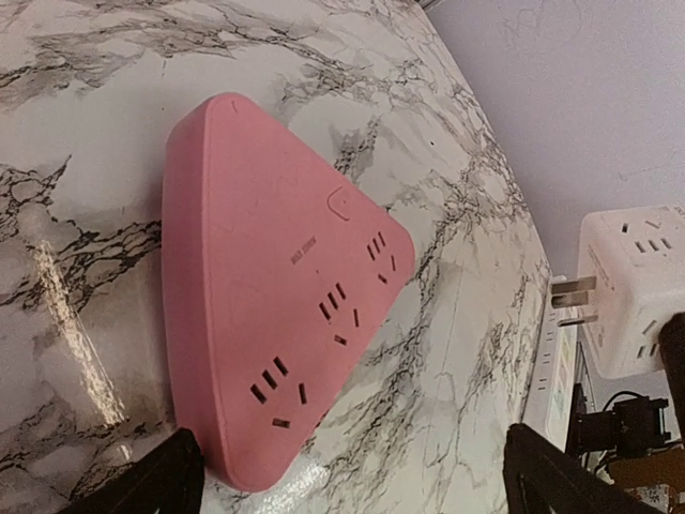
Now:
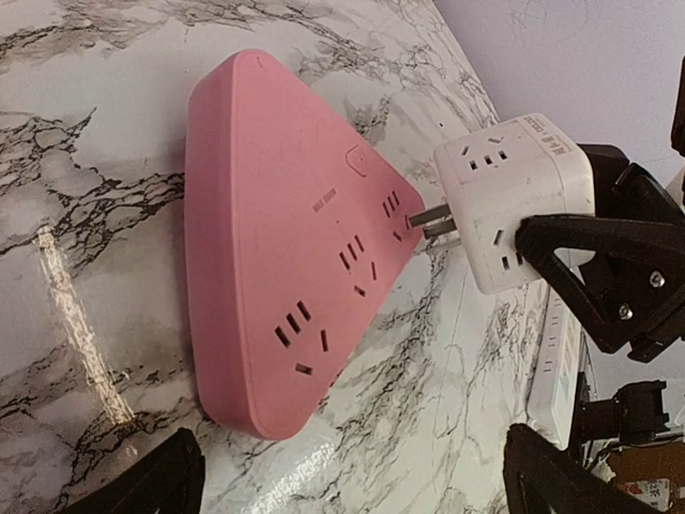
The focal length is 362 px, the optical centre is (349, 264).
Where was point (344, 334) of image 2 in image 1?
[326, 385]
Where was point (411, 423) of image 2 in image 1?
[400, 455]
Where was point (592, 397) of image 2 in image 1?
[589, 408]
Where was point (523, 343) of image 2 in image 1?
[517, 362]
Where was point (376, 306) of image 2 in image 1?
[360, 350]
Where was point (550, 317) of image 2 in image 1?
[545, 333]
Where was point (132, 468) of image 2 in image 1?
on the gripper
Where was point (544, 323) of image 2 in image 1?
[538, 339]
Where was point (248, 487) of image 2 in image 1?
out of view
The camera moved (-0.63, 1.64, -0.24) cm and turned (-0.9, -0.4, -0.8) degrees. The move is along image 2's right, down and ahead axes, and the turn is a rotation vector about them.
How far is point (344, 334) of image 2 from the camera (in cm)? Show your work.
Same point in image 1: (326, 385)
Lens distortion: small
With the camera's turn undone = (326, 385) rotated by (0.9, 0.4, 0.8) degrees = (327, 378)
Parallax in y = 378 - 334 = 44 px
Pixels from centre = 378 - 264 = 114 px
Depth = (focal length * move down - pixels from centre * move ahead) / parallax = (362 * 1.64 - 114 * (-0.24)) / 44 = (593.68 - (-27.36)) / 44 = 621.04 / 44 = 14.1 cm
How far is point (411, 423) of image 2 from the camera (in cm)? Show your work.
Same point in image 1: (400, 455)
Lens distortion: too large to triangulate
Depth ≈ 19.1 cm
